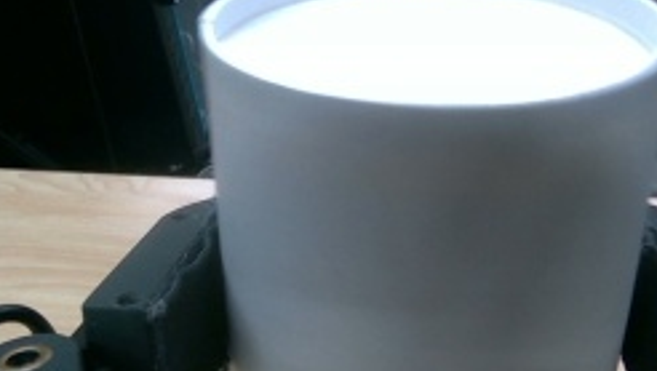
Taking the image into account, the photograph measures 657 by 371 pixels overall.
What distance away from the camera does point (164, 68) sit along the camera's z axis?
147.4 centimetres

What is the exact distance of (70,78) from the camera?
1380 mm

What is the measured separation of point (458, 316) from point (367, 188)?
1.8cm

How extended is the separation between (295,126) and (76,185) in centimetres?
49.3

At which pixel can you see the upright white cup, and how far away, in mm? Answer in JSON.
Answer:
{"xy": [433, 233], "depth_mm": 57}

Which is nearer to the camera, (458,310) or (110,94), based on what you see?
(458,310)

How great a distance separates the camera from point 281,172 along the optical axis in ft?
0.199

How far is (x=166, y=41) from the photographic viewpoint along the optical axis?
146.3 centimetres

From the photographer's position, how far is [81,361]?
0.217 ft

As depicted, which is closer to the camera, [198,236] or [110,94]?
[198,236]

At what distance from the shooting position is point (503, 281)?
0.196ft

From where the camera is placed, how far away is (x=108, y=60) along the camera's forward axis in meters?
1.378

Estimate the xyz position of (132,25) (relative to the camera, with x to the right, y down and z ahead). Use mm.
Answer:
(-448, -368, 1382)

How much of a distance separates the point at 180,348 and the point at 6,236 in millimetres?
440

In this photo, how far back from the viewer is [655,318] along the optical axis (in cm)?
7.8

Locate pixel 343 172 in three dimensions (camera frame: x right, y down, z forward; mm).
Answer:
(2, -1, 56)

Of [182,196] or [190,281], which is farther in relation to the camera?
[182,196]

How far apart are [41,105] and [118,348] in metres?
1.542
